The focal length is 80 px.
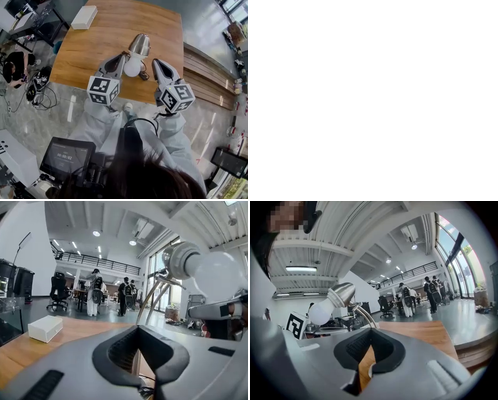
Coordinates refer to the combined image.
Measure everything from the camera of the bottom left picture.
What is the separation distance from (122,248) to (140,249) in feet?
5.874

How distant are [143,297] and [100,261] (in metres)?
4.847

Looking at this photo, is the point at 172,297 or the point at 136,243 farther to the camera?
the point at 136,243

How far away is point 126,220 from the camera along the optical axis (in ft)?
12.757

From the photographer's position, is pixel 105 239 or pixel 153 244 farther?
pixel 105 239

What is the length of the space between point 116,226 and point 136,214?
79.45 inches

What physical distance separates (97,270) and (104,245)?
530.0cm

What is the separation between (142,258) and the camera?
6663 millimetres

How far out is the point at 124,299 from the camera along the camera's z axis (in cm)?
310.6

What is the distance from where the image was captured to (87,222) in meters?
4.260

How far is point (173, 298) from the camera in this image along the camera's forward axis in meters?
3.627

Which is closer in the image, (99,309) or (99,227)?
(99,309)

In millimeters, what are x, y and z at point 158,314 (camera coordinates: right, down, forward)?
(1869, 816, 4132)

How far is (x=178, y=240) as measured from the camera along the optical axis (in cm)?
308.7

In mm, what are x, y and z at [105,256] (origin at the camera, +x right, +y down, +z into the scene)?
(-1811, -3983, 6732)

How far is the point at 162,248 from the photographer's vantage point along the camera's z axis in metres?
4.545

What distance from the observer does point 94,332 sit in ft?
2.215
